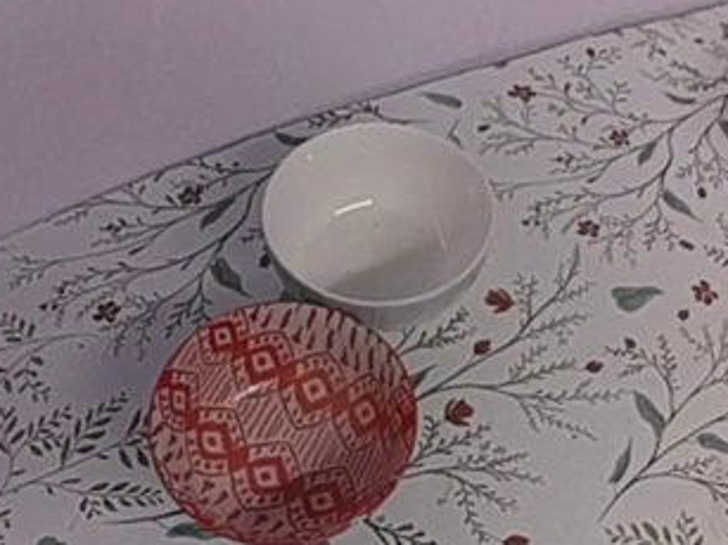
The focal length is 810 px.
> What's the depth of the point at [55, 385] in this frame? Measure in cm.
41.3 cm
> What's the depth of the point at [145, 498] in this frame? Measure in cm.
37.7 cm
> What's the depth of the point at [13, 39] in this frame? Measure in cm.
38.7 cm
